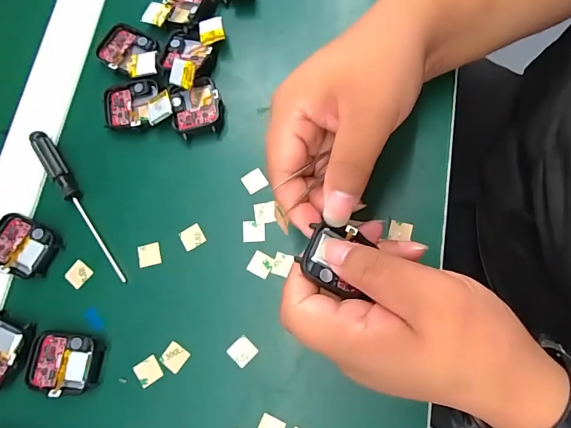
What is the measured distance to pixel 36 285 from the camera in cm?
28.2

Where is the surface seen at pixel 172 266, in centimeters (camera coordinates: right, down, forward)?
(-7.8, 3.7, 27.5)

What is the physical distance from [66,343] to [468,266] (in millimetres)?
341

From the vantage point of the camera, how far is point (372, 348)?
0.561ft

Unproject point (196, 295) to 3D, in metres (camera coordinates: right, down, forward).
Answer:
(-0.061, 0.056, 0.268)

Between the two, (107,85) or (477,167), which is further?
(477,167)

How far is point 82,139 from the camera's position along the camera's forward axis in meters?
0.304

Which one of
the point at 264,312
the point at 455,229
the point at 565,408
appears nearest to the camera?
the point at 565,408

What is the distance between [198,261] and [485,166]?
0.992 ft

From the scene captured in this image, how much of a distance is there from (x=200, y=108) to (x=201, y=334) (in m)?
0.164

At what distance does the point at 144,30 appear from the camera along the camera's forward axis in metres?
0.315

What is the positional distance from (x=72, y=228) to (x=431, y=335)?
0.258m

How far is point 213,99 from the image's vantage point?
11.45 inches

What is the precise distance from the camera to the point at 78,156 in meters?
0.300

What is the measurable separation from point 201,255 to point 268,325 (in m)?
0.068

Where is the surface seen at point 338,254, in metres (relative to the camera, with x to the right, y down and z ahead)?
(0.029, 0.022, 0.201)

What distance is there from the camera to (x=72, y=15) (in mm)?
339

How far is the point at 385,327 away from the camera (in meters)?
0.173

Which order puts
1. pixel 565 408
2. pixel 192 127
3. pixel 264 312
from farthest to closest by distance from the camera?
1. pixel 192 127
2. pixel 264 312
3. pixel 565 408

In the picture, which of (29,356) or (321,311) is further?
(29,356)

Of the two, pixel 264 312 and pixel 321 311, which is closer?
pixel 321 311

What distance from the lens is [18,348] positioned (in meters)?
0.268

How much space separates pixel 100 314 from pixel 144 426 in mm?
79
